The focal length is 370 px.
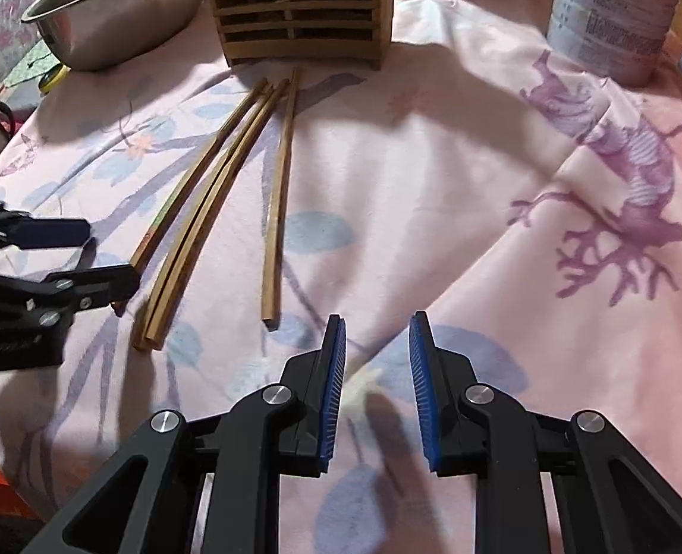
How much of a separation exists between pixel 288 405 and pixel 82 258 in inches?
7.82

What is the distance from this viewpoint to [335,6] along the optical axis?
0.210 metres

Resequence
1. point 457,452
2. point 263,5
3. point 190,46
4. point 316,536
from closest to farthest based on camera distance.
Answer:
point 457,452 → point 316,536 → point 263,5 → point 190,46

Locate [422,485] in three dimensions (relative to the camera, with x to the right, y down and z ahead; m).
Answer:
(0.029, 0.082, 0.123)

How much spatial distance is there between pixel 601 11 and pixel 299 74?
0.270 m

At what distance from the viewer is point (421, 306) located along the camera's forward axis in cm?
16.0

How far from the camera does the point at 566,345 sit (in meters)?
0.141

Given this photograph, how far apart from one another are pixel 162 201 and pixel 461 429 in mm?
210

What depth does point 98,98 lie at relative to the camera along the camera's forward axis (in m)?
0.293

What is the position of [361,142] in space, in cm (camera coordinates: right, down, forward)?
(1.2, -8.1, 21.1)

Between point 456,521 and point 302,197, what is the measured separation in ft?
0.569

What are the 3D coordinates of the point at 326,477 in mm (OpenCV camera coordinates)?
(-7, 79, 129)

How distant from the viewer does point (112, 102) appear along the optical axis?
0.929ft

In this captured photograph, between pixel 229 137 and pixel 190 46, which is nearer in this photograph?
pixel 229 137

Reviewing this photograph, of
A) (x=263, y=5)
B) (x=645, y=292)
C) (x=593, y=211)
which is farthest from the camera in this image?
(x=263, y=5)

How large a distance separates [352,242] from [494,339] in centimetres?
8.1

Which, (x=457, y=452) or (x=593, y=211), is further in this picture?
(x=593, y=211)

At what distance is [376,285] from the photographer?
0.167 meters

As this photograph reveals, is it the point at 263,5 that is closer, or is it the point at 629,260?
the point at 629,260

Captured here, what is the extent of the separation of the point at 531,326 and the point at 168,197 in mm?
216

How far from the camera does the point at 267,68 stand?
0.873 ft

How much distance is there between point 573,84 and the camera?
0.748 ft

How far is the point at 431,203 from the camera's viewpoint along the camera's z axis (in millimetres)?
185
